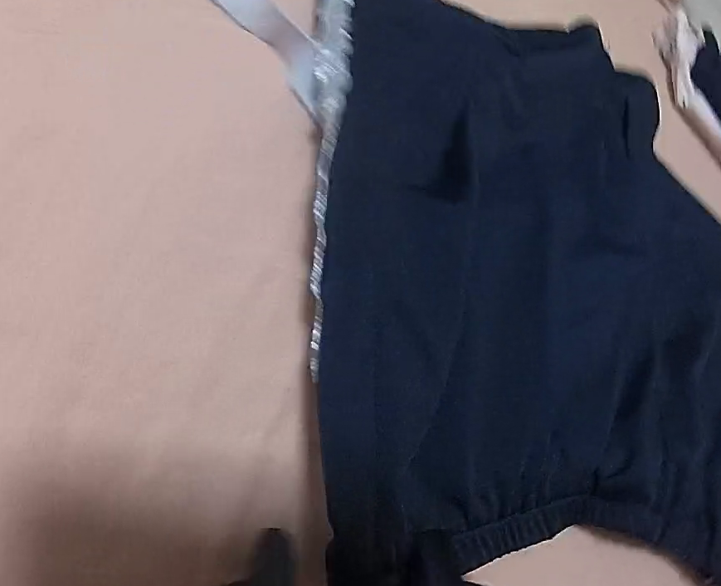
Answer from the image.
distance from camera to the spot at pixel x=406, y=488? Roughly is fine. Around 131 mm.
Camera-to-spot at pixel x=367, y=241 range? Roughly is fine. Around 154 mm.
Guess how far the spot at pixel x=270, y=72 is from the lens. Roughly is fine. Around 172 mm.
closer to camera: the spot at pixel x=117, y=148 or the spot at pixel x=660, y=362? The spot at pixel x=117, y=148.
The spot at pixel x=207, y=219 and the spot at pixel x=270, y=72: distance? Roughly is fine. Around 68 mm.
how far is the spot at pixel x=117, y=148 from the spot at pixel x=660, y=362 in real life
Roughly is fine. Around 222 mm.
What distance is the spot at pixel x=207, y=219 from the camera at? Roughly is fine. Around 141 mm.
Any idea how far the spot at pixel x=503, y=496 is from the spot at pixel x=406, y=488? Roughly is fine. Around 35 mm.
